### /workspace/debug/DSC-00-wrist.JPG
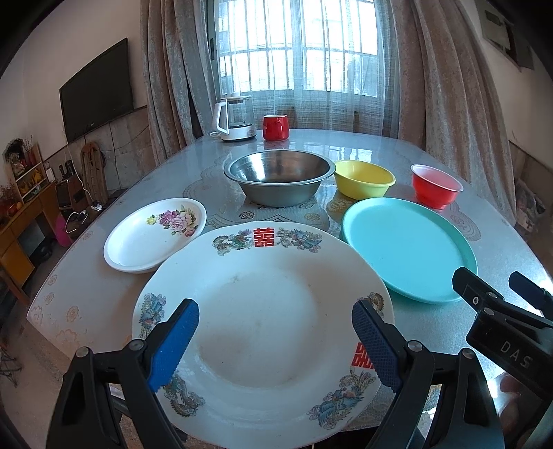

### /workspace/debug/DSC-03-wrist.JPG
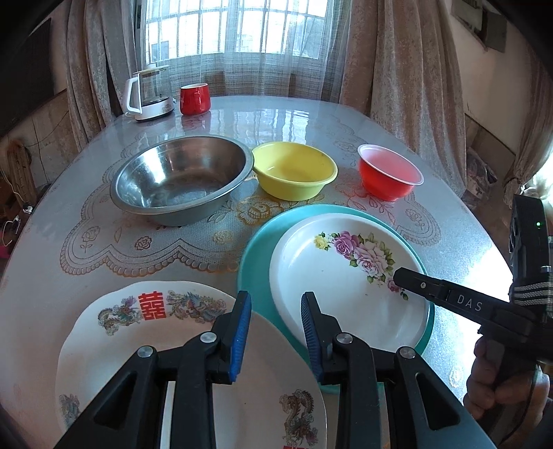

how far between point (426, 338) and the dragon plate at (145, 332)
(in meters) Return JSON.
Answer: {"answer_m": 0.24}
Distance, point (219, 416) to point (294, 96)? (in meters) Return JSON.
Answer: {"answer_m": 1.21}
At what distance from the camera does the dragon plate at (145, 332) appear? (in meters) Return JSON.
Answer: {"answer_m": 0.13}
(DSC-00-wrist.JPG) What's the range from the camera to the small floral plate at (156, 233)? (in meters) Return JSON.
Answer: {"answer_m": 0.27}
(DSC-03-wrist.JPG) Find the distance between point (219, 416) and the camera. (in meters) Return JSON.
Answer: {"answer_m": 0.11}
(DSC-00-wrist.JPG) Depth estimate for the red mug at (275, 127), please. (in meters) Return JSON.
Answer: {"answer_m": 0.62}
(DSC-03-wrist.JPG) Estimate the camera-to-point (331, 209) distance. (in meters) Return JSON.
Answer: {"answer_m": 0.25}
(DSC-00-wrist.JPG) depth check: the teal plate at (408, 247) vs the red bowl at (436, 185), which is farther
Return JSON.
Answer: {"answer": "red bowl"}
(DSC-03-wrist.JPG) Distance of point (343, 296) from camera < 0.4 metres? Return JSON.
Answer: {"answer": true}
